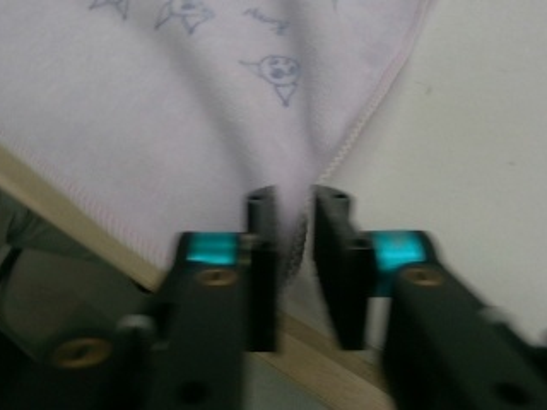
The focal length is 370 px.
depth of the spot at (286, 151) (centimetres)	12
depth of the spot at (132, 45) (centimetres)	17
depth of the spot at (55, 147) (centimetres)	14
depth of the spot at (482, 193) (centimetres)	13
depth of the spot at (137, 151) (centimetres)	13
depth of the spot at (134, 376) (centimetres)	5
